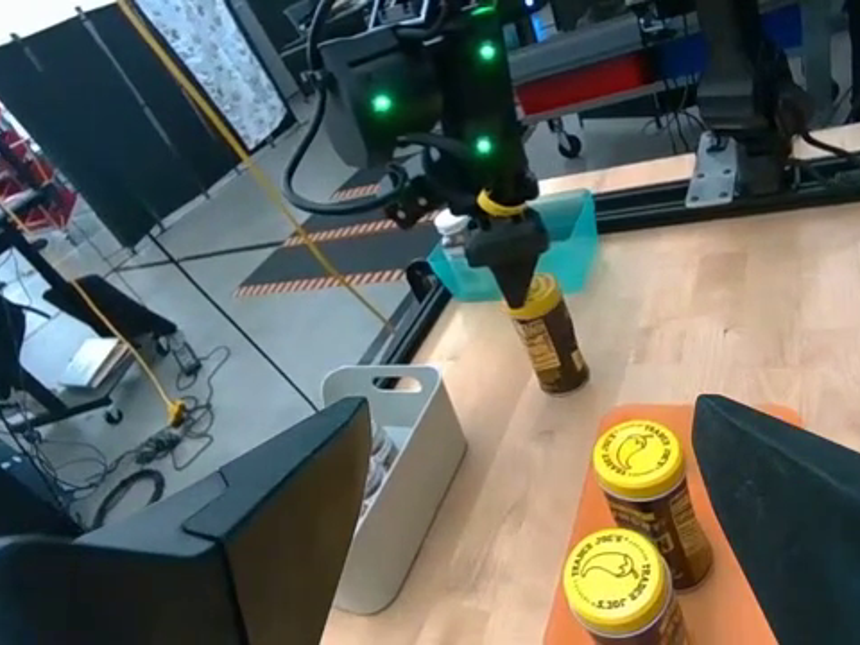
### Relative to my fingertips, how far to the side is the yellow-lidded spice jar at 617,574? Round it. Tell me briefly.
2 inches to the right, roughly.

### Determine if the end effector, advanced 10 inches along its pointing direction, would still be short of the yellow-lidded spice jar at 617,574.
No.

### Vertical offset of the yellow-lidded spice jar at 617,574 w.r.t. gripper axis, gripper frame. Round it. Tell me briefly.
6 inches down in the wrist view.

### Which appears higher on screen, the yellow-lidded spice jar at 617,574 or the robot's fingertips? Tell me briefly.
In the frame, the robot's fingertips appear higher than the yellow-lidded spice jar at 617,574.

